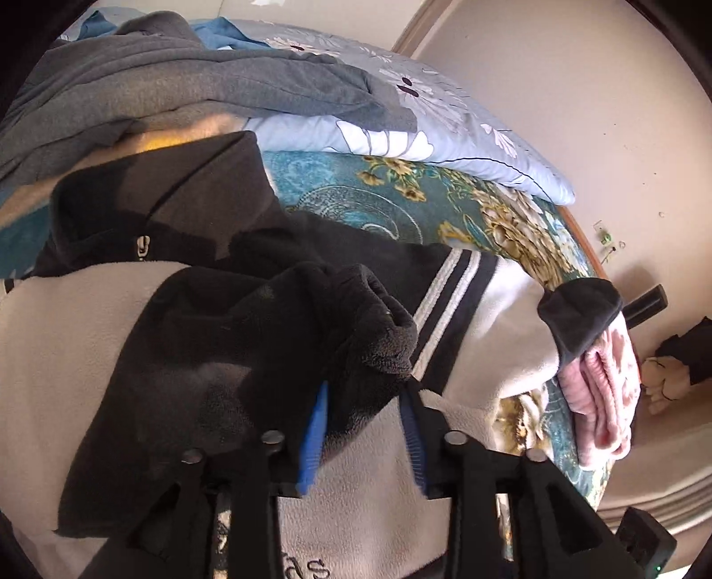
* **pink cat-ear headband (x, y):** not in the image
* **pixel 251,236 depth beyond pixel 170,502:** 12.2 cm
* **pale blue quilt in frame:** yes
